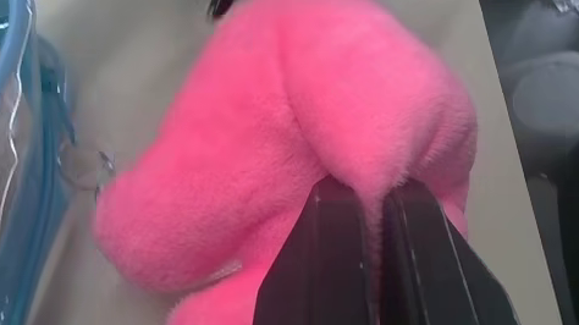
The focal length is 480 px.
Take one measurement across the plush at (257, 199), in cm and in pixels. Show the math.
Real span ≈ 8.6 cm
Edges: (153, 290), (430, 50)
Apparent span = √((430 − 153)² + (290 − 50)²) = 367 px
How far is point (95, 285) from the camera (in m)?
0.14
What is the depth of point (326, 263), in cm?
6.5
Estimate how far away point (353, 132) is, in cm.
8.6
